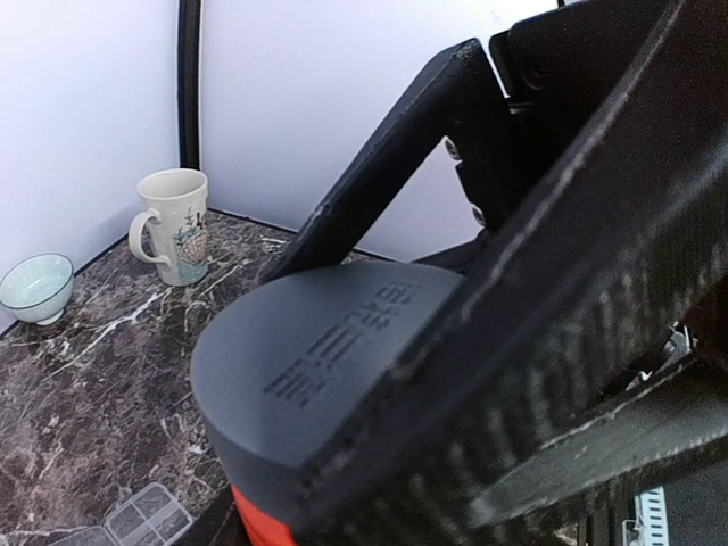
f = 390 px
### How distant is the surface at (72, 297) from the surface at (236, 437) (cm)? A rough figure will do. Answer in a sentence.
It's about 55cm.

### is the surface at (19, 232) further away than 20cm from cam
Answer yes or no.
Yes.

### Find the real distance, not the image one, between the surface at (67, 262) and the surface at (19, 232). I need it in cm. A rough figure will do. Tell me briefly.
Estimated: 9cm.

